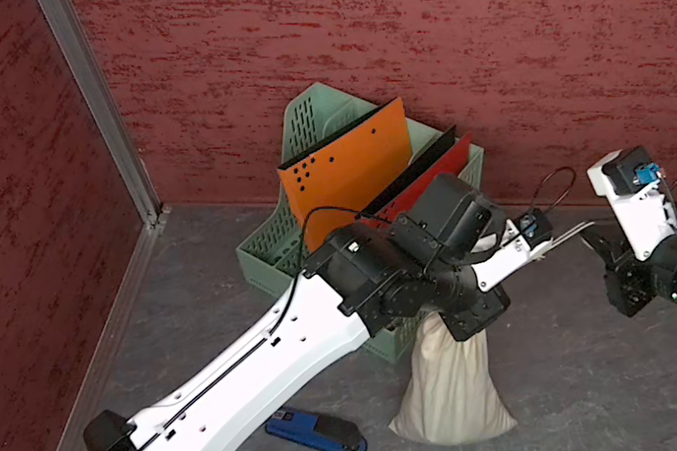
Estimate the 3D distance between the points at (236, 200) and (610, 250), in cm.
87.3
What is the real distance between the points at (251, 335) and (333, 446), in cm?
49.8
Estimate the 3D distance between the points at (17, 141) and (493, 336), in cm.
77.4
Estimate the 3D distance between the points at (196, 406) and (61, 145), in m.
0.719
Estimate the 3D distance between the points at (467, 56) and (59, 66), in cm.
64.8
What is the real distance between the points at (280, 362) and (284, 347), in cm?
1.2
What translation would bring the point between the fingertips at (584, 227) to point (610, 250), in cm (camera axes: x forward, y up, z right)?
-2.4, -2.4, 2.0
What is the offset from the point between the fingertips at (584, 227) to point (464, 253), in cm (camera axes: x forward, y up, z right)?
-8.8, -2.8, -13.0
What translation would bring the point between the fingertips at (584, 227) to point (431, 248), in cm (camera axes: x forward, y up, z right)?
-11.7, -2.5, -16.0
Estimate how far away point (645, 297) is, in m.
0.562
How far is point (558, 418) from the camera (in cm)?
95.6
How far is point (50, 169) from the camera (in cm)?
94.2
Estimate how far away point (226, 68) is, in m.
1.027
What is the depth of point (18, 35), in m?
0.860
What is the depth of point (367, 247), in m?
0.489
